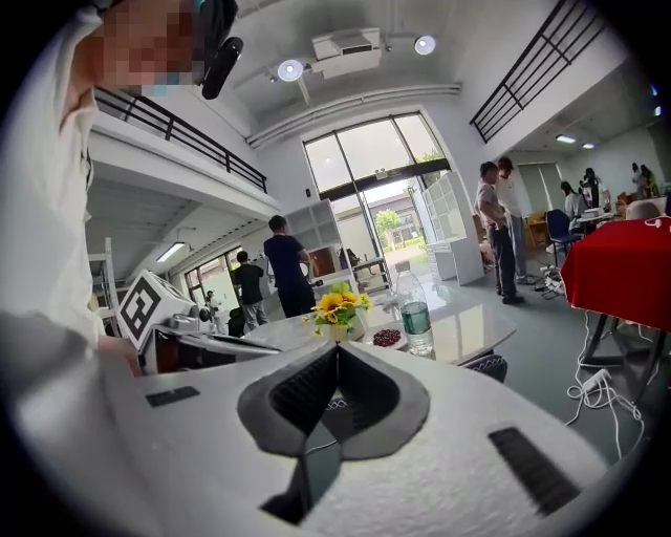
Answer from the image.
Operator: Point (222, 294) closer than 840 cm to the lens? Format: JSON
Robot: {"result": true}
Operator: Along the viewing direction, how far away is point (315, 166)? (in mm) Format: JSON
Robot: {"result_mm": 3691}
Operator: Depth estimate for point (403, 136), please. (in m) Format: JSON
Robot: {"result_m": 3.347}
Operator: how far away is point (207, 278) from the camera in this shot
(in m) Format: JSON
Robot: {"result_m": 4.221}
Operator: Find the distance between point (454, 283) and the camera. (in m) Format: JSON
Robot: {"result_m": 2.480}
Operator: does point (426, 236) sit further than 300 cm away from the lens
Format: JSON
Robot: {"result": true}
